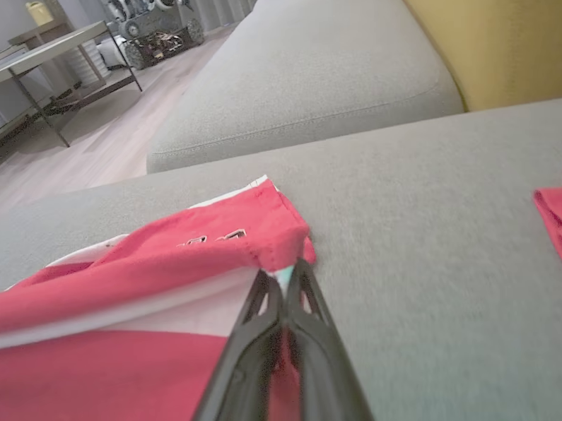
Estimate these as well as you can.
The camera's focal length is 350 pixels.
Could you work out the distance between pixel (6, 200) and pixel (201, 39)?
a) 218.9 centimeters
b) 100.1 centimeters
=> a
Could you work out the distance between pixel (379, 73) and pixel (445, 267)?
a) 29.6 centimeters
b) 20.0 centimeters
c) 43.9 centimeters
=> c
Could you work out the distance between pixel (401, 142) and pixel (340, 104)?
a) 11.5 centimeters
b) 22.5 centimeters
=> b
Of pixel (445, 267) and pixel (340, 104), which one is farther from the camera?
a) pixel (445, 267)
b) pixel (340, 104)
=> b
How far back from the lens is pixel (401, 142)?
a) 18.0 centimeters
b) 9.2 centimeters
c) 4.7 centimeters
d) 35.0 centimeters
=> d
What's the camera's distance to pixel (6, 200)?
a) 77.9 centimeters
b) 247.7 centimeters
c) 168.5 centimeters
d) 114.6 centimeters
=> c
